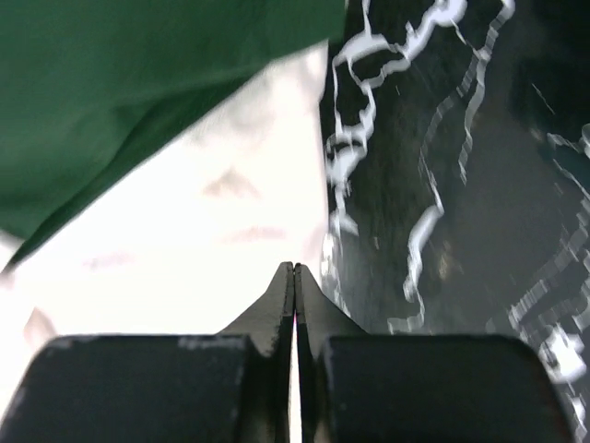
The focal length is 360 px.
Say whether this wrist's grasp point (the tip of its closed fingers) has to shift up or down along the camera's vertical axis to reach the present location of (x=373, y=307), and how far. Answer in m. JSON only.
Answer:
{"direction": "down", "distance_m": 0.023}

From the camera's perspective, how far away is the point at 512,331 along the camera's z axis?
191mm

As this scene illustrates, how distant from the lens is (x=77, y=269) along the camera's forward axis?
16.3cm

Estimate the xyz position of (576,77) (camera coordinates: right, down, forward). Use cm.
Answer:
(10.4, -5.5, 13.4)

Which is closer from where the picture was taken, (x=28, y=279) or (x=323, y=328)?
(x=323, y=328)

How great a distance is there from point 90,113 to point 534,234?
189 millimetres

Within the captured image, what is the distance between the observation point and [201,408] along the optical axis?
0.031 metres

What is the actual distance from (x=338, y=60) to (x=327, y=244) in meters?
0.079

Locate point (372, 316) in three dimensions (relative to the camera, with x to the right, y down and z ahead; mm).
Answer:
(39, 48, 190)

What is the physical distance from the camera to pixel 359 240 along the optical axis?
6.66 inches

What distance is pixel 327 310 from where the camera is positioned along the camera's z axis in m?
0.096

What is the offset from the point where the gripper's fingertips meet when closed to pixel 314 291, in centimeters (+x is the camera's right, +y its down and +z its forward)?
(0.7, 0.1, -3.7)

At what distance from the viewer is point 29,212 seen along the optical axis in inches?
5.76

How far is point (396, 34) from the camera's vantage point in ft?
0.426

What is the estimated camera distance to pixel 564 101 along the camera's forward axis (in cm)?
13.8

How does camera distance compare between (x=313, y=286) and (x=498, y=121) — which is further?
(x=498, y=121)

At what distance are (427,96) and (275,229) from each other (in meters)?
0.082

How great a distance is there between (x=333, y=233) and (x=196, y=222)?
0.200 feet

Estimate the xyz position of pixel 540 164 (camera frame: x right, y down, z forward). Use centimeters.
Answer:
(10.1, -2.5, 14.9)

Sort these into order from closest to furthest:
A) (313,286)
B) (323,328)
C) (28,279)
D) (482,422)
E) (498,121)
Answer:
(482,422) < (323,328) < (313,286) < (498,121) < (28,279)

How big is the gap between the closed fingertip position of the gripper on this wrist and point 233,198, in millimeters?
39

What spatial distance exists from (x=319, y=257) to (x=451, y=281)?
2.62 inches

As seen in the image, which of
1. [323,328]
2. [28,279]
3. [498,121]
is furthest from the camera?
[28,279]

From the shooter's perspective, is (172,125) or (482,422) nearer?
(482,422)

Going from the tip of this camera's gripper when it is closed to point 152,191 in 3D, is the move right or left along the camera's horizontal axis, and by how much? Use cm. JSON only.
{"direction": "left", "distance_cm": 5.6}

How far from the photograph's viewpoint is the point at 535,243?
16.6cm

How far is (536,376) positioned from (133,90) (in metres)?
0.130
